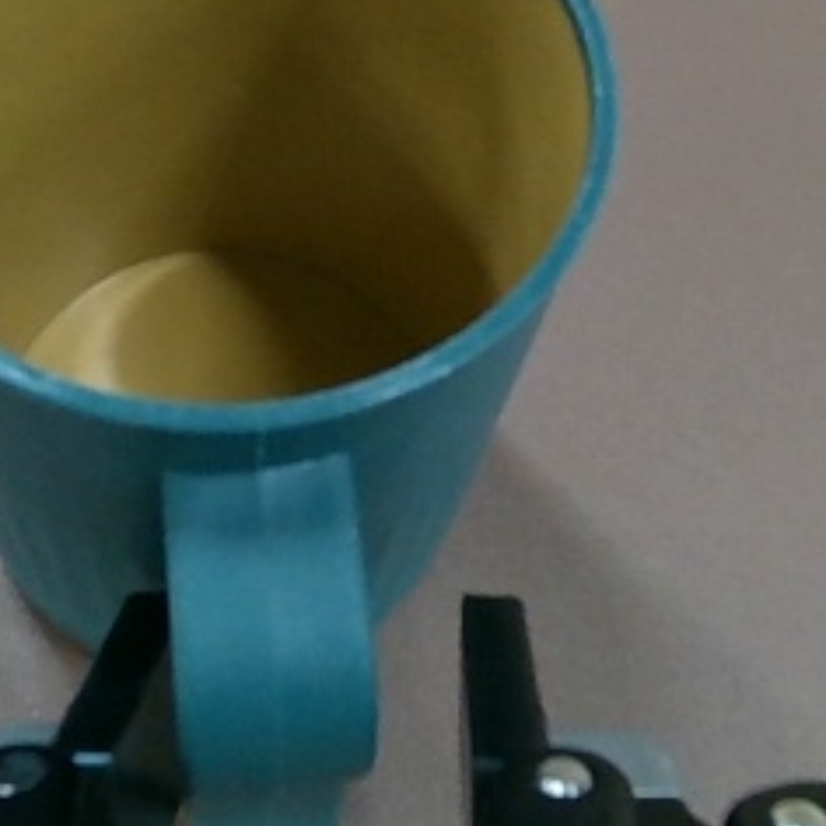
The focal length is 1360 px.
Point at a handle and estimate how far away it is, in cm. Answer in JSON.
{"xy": [274, 684], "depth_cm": 11.5}
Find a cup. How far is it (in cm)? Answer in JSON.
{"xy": [211, 99], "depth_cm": 19.7}
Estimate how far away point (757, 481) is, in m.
0.227
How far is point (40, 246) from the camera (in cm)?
20.1
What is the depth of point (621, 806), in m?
0.115
